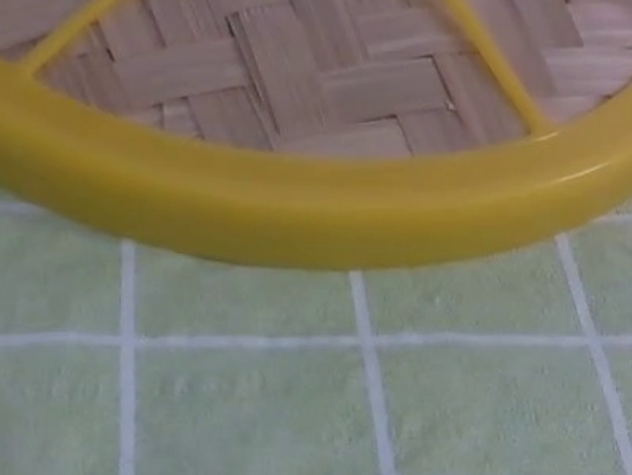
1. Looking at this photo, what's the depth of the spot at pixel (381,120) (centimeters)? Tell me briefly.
31.1 centimetres.
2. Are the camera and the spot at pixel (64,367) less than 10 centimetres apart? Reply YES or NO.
NO
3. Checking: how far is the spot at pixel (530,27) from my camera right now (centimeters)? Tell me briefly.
Around 33.7 centimetres.
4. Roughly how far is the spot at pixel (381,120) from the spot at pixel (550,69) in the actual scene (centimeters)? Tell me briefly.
About 4.6 centimetres, straight-line.
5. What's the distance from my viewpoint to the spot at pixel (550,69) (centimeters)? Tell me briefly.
33.0 centimetres, roughly.
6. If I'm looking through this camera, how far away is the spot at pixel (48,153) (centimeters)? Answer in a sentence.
It's roughly 29.9 centimetres from the lens.
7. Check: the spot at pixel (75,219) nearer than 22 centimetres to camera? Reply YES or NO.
NO
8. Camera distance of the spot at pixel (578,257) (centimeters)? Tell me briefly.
31.5 centimetres.
